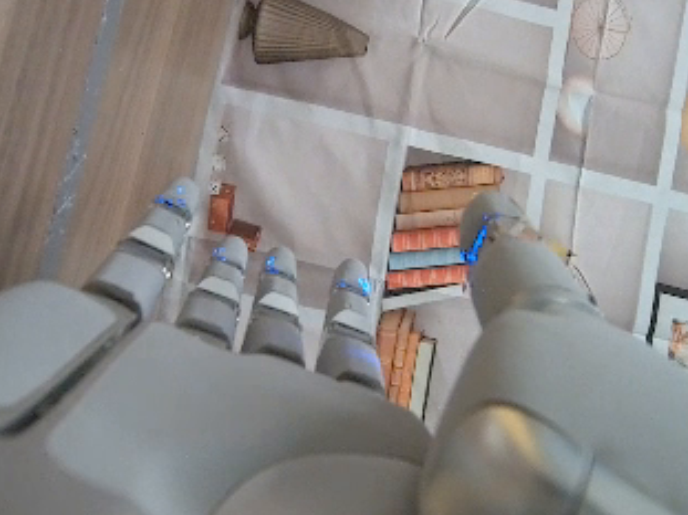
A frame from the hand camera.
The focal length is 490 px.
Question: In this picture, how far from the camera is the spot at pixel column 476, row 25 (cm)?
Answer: approximately 53.2 cm

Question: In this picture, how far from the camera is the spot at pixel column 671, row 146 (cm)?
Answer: approximately 56.4 cm

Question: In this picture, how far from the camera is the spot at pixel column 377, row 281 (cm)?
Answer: approximately 52.2 cm

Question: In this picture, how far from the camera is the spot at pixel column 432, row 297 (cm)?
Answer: approximately 53.1 cm

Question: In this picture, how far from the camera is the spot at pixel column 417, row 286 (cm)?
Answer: approximately 52.8 cm

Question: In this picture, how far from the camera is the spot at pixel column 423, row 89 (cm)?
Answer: approximately 52.5 cm

